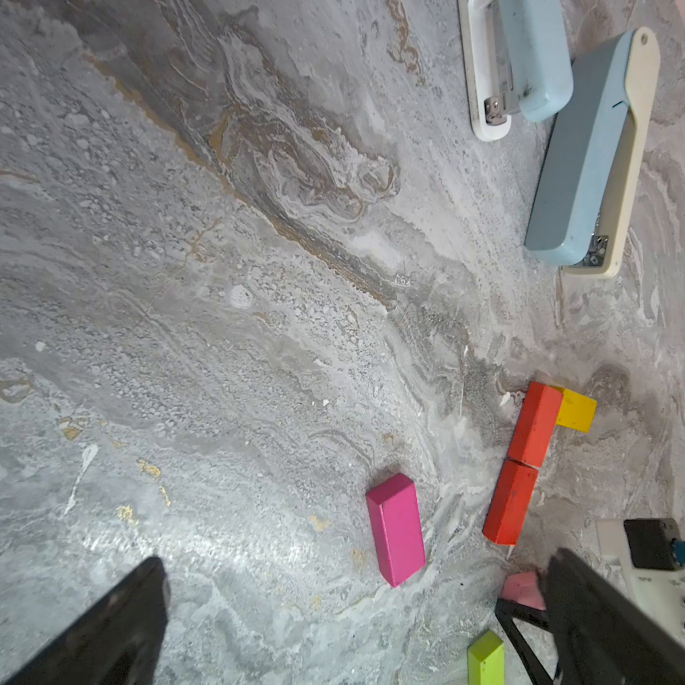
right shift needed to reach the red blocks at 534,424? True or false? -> true
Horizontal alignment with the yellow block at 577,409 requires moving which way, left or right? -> right
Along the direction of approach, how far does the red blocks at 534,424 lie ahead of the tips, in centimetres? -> 17.5 centimeters
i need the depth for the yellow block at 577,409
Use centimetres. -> 32.3 centimeters
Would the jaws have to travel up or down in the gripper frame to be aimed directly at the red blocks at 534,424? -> down
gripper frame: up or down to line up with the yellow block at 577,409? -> down
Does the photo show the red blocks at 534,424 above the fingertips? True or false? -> true
